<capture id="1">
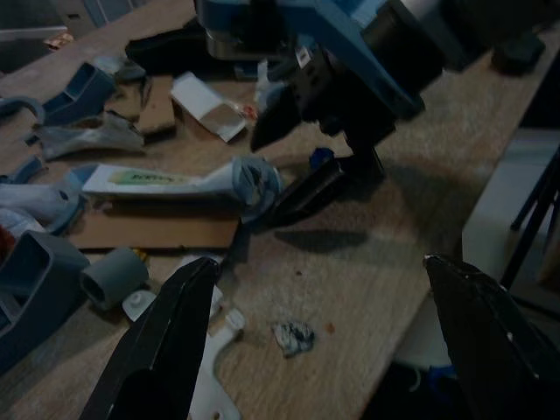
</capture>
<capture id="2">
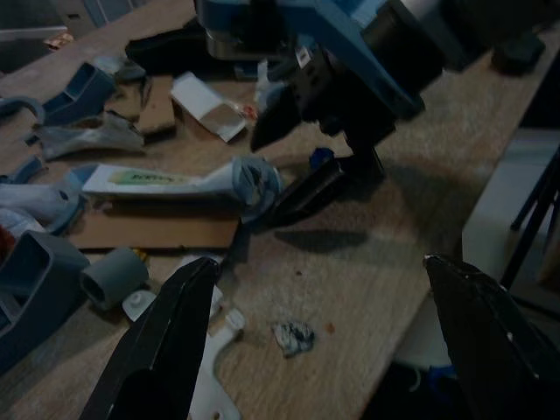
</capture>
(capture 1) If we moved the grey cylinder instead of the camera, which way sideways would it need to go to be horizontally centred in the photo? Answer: right
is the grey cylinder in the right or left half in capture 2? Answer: left
